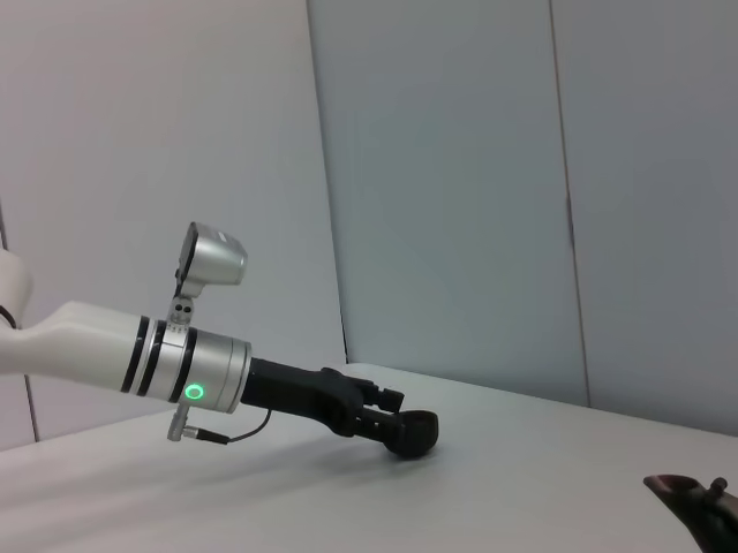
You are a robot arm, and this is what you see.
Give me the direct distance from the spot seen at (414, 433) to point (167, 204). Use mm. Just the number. 423
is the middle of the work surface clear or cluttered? clear
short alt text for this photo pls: Robot arm with black gripper low over a white surface
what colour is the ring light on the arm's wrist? green
